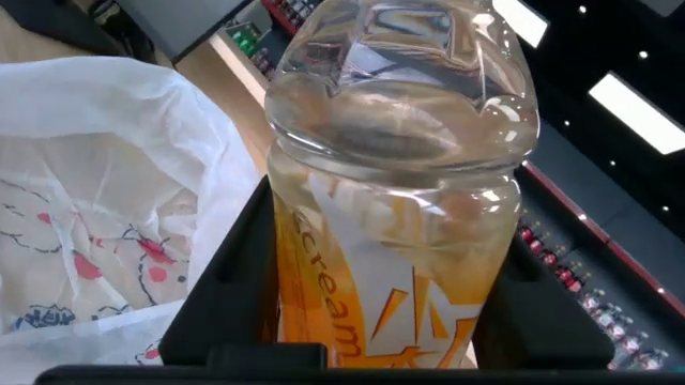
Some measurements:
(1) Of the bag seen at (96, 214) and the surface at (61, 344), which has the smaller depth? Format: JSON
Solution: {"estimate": "surface at (61, 344)"}
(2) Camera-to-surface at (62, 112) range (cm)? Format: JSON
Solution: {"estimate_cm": 33.8}
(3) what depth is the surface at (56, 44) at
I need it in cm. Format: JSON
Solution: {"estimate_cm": 53.0}
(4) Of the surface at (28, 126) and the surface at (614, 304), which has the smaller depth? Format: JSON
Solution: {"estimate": "surface at (28, 126)"}
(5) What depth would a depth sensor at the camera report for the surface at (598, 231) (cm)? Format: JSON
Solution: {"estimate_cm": 169.8}
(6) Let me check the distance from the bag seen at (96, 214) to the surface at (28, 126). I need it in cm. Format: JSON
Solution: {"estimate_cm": 9.6}
